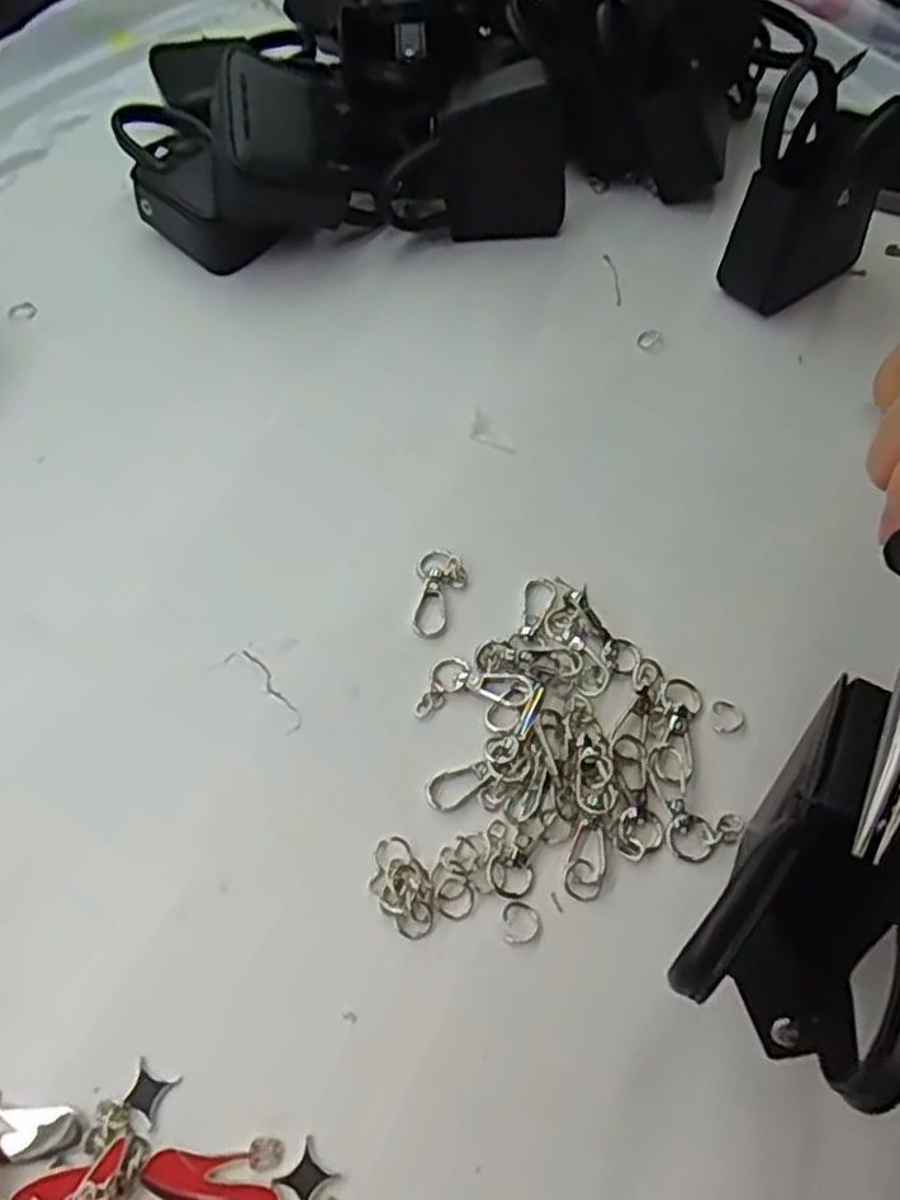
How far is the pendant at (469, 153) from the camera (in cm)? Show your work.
Endpoints: (384, 183), (565, 181)
Real span ≈ 9.5 cm
Span in the image = √((565 - 384)² + (183 - 181)²) = 181 px
Focal length ≈ 820 px
Depth = focal length × real span / span in the image = 820 × 9.5 / 181 = 43.0 cm
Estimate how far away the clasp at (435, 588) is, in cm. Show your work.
Endpoints: (441, 550), (433, 639)
Real span ≈ 3.6 cm
Span in the image = √((441 - 433)² + (639 - 550)²) = 89 px
Depth = focal length × real span / span in the image = 820 × 3.6 / 89 = 33.2 cm
